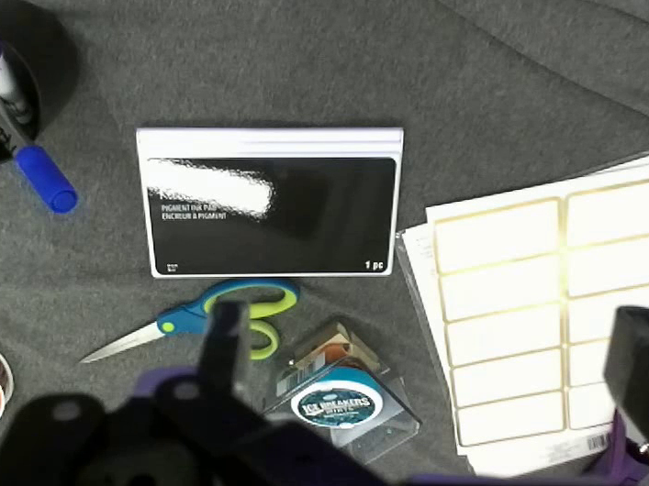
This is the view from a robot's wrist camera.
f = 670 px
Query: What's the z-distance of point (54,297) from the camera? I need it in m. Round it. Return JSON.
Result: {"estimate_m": 0.56}
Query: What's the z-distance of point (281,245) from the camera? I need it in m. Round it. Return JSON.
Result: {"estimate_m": 0.53}
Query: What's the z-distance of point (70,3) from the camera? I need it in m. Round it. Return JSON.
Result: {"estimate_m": 0.45}
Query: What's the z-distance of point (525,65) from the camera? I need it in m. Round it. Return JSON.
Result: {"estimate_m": 0.49}
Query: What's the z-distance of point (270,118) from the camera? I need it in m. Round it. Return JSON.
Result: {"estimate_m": 0.49}
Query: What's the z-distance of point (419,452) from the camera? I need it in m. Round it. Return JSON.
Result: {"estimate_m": 0.66}
